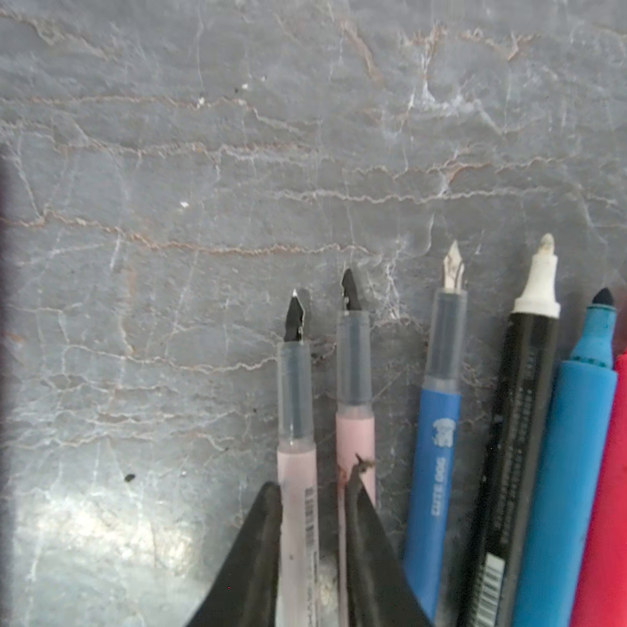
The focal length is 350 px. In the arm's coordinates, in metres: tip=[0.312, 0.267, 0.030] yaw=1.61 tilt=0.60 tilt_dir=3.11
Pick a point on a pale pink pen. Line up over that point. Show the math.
Pale pink pen: at (294, 434)
Going straight down, the gripper lands at: (307, 493)
Offset right in the picture: about -0.004 m
Offset up in the picture: about 0.016 m
Picture right, in the arm's axes = (cos(yaw), sin(yaw)) = (cos(1.61), sin(1.61)) = (-0.039, 0.999)
Picture up, in the arm's axes = (-sin(yaw), cos(yaw)) = (-0.999, -0.039)
Move = offset right * picture right + offset up * picture up = -0.004 * (-0.039, 0.999) + 0.016 * (-0.999, -0.039) = (-0.016, -0.005) m
New position = tip + move = (0.312, 0.267) + (-0.016, -0.005) = (0.296, 0.262) m
Length of the move = sqrt((-0.016)^2 + (-0.005)^2) = 0.017 m
Lined up before moving (within 0.02 m)? 0.017 < 0.02, so yes
